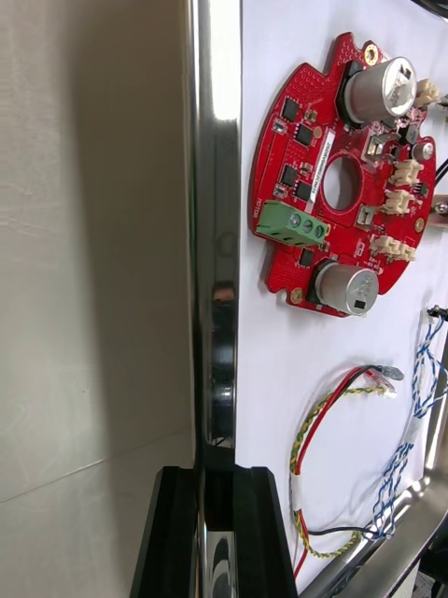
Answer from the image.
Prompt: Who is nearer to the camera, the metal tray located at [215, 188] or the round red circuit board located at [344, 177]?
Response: the metal tray

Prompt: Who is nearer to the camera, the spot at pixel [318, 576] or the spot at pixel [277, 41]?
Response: the spot at pixel [277, 41]

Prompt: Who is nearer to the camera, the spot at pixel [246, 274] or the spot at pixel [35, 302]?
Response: the spot at pixel [35, 302]

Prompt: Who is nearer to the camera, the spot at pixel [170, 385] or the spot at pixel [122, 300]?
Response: the spot at pixel [122, 300]

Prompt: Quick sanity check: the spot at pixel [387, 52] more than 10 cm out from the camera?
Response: yes

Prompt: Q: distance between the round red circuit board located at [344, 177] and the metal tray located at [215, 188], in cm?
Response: 12.0 cm

